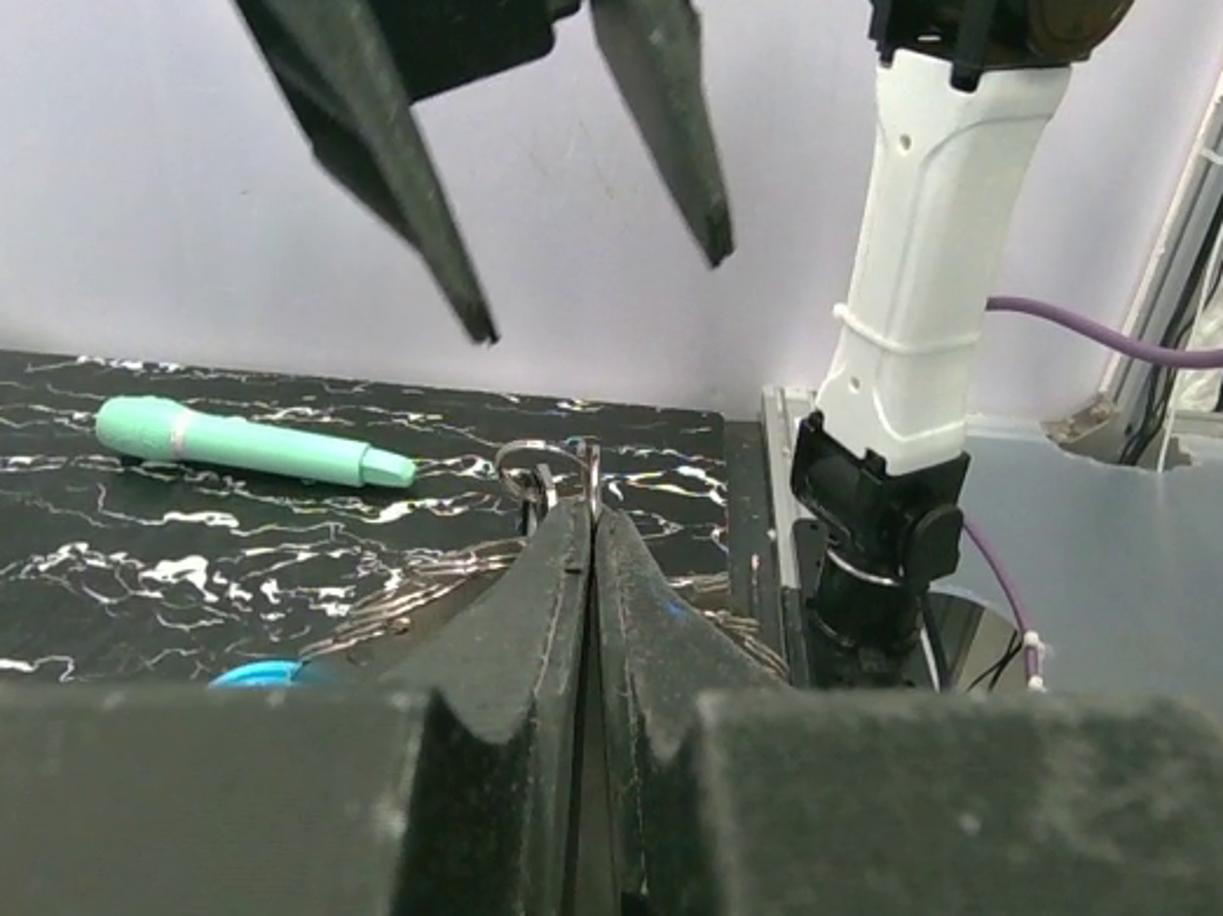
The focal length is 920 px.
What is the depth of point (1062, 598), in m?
0.606
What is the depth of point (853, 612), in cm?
52.7
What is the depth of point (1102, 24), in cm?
34.3
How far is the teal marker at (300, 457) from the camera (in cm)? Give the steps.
Physical span ≈ 23.6 cm
Edges: (96, 417), (411, 480)
Span in the image = √((411 − 96)² + (480 − 417)²) = 321 px
Depth = focal length × physical span / span in the image = 920 × 23.6 / 321 = 67.6 cm
